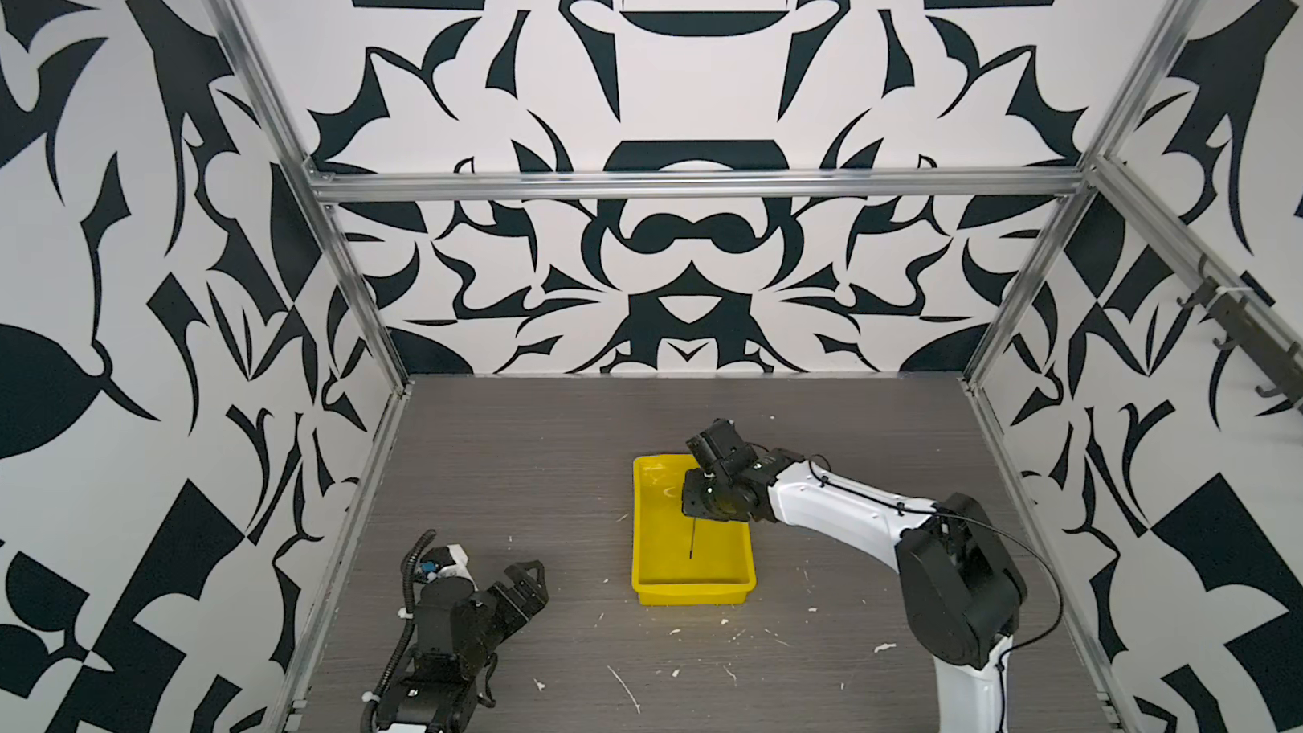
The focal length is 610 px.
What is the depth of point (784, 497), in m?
0.667
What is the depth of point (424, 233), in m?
1.034
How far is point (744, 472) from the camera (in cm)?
71.5
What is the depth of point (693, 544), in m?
0.924
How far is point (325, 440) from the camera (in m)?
1.010
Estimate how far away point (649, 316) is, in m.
1.171
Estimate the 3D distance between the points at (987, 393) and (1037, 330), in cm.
19.8
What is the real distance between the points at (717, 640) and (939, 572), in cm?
44.9
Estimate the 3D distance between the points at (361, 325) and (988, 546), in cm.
108.5
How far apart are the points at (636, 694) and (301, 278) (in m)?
0.833
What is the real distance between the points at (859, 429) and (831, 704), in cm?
55.0
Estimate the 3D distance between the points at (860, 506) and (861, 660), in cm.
38.2
